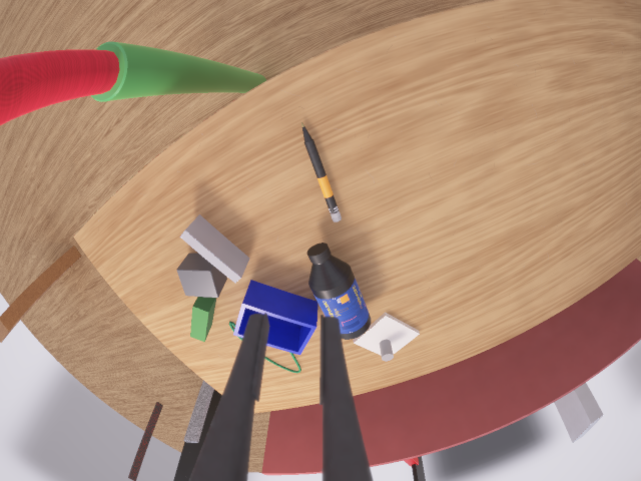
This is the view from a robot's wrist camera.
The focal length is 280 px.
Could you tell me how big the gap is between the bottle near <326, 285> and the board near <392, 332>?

3.8 cm.

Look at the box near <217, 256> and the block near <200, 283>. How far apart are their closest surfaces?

1.2 cm.

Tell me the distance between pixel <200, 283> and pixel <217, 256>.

6.1 cm.

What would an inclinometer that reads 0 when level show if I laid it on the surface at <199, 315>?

1°.

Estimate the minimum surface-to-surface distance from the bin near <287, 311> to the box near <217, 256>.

3.1 cm.

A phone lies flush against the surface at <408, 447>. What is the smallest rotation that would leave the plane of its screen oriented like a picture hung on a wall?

0°.

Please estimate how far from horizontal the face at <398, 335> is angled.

0°.

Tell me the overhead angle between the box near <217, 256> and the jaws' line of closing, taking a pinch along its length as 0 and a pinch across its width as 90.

46°.

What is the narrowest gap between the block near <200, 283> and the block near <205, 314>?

2.3 cm.

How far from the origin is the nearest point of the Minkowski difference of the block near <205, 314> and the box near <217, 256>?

8.9 cm.

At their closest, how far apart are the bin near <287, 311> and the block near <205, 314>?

4.8 cm.

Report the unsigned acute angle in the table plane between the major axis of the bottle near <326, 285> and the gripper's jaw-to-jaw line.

67°.

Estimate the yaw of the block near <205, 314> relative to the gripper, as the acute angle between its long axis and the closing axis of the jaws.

70°.

